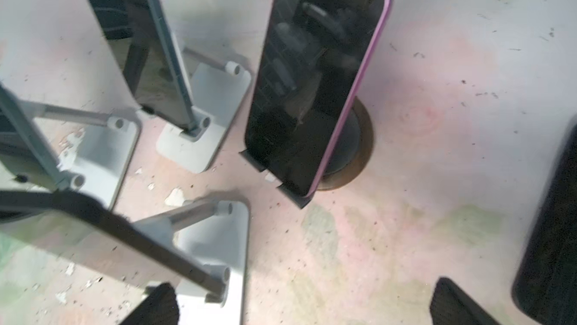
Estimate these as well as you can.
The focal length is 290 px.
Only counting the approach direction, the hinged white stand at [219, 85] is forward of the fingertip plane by 23.1 cm.
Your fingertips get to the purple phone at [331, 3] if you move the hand 1.8 cm to the right, 7.3 cm up and 11.2 cm forward.
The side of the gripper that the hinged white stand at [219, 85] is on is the left.
